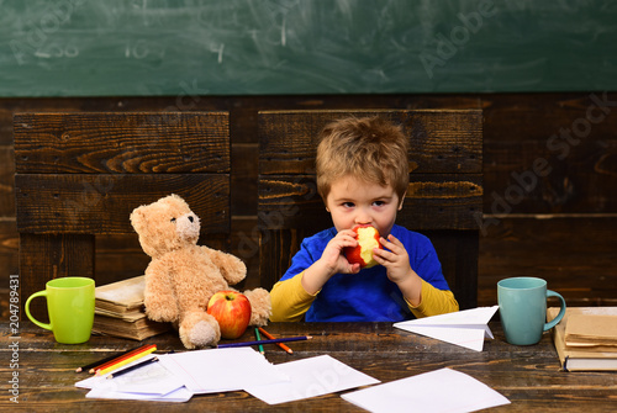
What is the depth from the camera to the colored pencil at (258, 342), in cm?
229.9
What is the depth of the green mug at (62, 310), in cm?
231.6
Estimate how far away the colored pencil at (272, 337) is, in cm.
231.3
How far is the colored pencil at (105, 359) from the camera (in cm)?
220.6
